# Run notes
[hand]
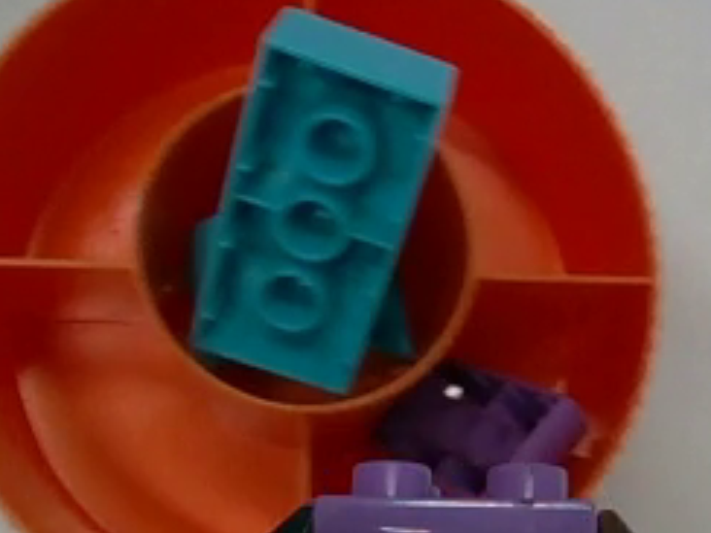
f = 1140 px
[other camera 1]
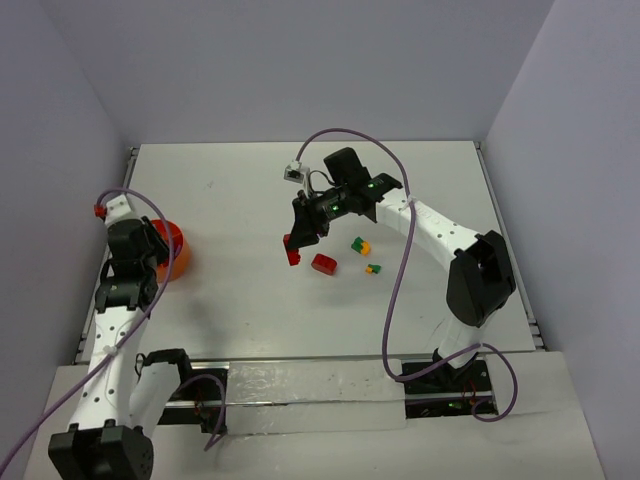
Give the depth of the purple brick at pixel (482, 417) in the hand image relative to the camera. 10 inches
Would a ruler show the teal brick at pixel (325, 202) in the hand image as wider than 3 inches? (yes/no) no
